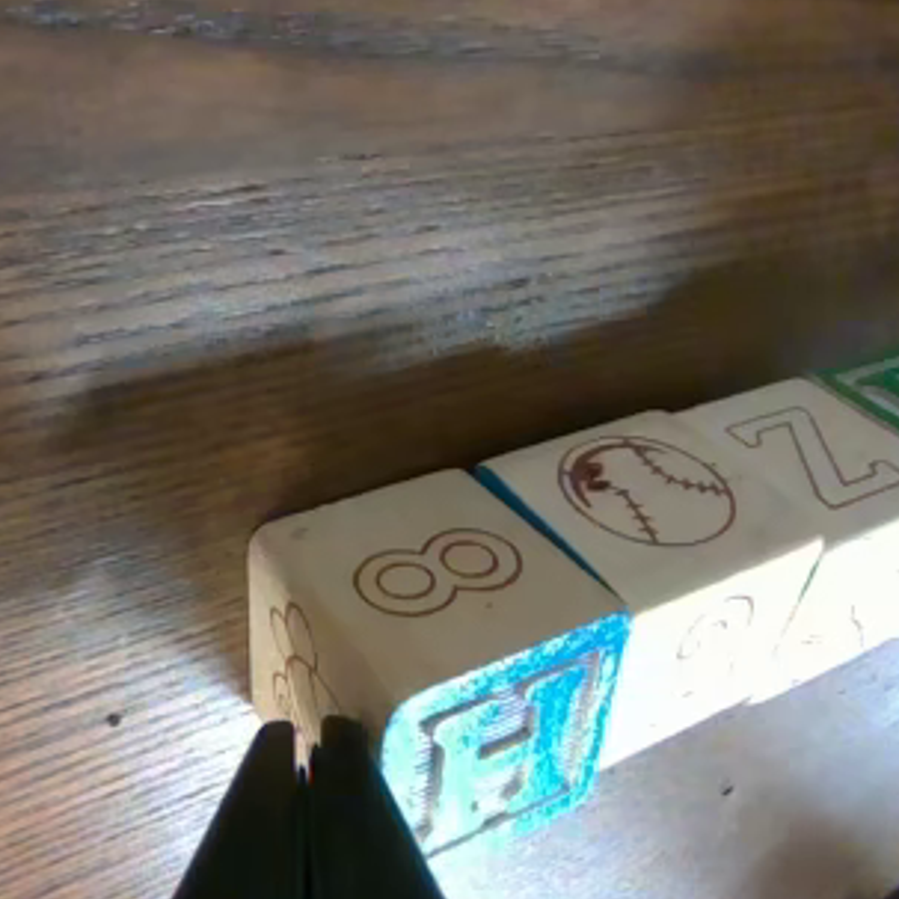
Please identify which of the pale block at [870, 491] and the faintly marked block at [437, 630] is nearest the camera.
the faintly marked block
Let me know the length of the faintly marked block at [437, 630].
approx. 4.6 cm
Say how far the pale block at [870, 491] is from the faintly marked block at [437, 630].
approx. 6.6 cm
